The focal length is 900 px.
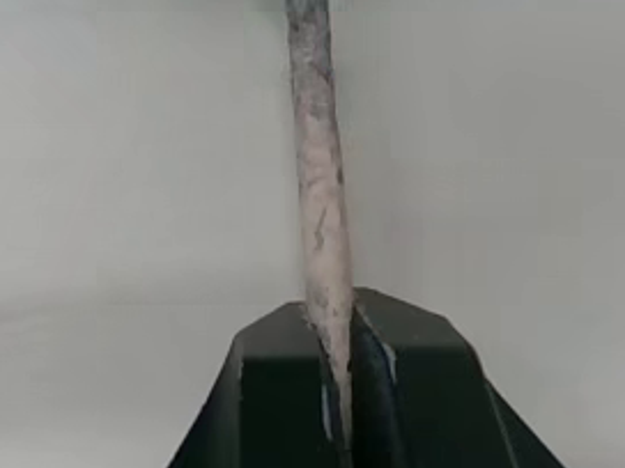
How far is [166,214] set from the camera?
105 millimetres

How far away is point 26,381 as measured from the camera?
0.323ft

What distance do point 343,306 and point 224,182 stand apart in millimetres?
25

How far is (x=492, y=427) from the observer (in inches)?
2.78

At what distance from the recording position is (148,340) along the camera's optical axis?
0.328 ft

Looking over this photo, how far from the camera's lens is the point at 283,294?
101 millimetres

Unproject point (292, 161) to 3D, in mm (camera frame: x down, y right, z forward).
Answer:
(-8, -2, 106)

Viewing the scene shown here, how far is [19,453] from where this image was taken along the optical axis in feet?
0.314

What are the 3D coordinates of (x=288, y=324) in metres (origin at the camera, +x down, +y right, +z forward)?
(0.009, -0.002, 0.086)

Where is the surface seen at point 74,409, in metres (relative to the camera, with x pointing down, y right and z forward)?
(0.019, -0.026, 0.098)

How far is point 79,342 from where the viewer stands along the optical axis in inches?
3.94

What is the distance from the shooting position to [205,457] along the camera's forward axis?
72mm

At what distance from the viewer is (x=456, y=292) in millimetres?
101

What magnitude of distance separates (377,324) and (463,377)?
11mm
